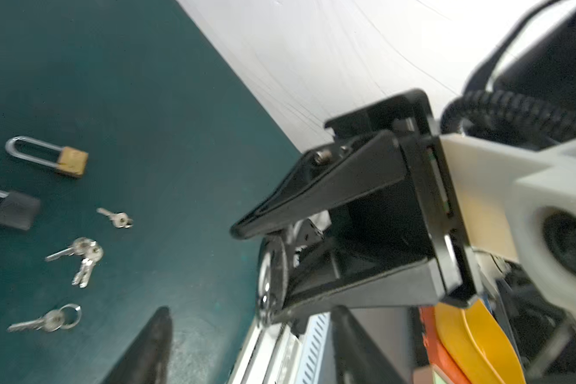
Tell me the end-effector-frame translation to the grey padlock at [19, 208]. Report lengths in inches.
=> 8.6in to the left / 3.1in down / 6.8in forward
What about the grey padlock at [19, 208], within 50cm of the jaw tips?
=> Yep
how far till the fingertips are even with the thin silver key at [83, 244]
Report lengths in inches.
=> About 7.1in
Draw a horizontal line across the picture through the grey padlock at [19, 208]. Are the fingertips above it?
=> Nope
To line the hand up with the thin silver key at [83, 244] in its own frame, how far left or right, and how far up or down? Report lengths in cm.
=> 17.5cm to the left / 12.8cm down
